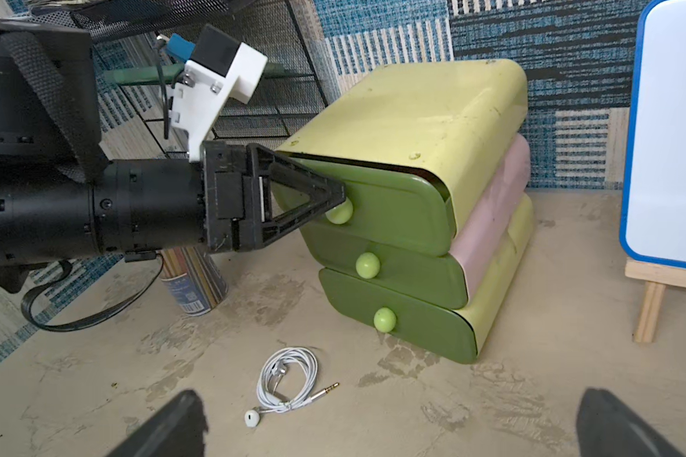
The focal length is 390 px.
Camera-to-dark green plastic drawer @ (436, 329) range, in meters? Approx. 0.397 m
Q: lateral offset of the dark green plastic drawer @ (436, 329) from the end effector's fingertips. [meters] 0.041 m right
